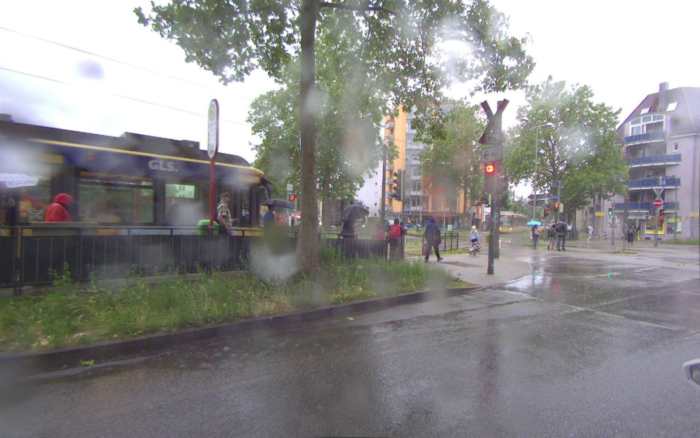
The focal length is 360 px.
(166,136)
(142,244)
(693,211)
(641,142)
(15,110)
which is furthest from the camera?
(641,142)

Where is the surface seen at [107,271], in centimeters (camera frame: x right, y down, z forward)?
(-421, 82, 616)

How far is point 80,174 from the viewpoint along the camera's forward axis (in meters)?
8.02

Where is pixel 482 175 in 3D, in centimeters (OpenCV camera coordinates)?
(388, -135, 1077)

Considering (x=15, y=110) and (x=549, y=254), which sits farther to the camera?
(x=549, y=254)

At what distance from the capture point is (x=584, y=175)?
33.6m

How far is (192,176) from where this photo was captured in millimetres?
9553

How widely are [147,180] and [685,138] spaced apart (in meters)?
55.5

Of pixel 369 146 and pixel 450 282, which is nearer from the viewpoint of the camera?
pixel 450 282

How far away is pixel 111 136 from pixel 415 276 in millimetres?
7802

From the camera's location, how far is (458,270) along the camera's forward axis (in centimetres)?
1045

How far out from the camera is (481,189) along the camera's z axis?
10.8 m

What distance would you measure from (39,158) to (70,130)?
0.89 meters

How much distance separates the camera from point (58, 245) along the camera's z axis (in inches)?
226

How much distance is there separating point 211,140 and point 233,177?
318 centimetres

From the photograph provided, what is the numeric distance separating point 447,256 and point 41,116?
13.1 m

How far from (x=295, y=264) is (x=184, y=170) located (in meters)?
4.71

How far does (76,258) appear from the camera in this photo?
19.2ft

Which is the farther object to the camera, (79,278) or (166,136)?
(166,136)

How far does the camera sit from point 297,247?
7015 millimetres

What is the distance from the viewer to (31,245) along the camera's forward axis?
18.0 ft

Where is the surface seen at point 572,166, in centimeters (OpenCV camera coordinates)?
(2208, -533, 3596)

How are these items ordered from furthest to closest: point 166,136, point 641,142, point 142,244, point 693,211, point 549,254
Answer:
point 641,142 → point 693,211 → point 549,254 → point 166,136 → point 142,244
